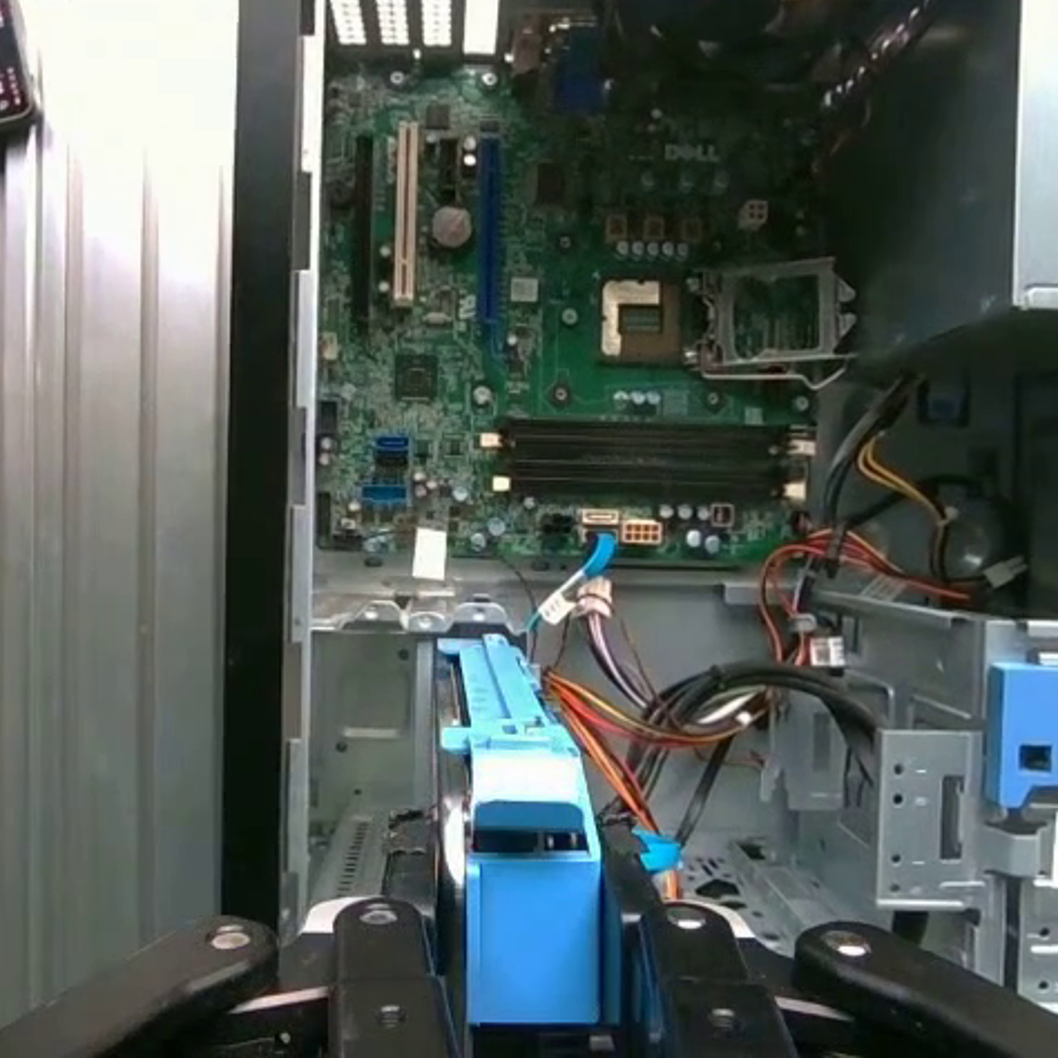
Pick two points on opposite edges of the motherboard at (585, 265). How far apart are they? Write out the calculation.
Physical size ≈ 22.9 cm
Endpoints: (578, 552), (591, 79)
Size in the image = sqrt((591 - 578)^2 + (552 - 79)^2) = 473 px
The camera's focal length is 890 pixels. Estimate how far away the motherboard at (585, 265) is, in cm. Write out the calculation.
Depth = focal length * physical size / size in the image = 890 * 22.9 / 473 = 43.1 cm
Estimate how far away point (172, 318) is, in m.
0.452
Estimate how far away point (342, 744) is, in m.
0.452
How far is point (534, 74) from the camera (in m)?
0.426
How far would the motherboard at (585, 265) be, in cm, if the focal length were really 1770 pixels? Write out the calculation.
Depth = focal length * physical size / size in the image = 1770 * 22.9 / 473 = 85.7 cm
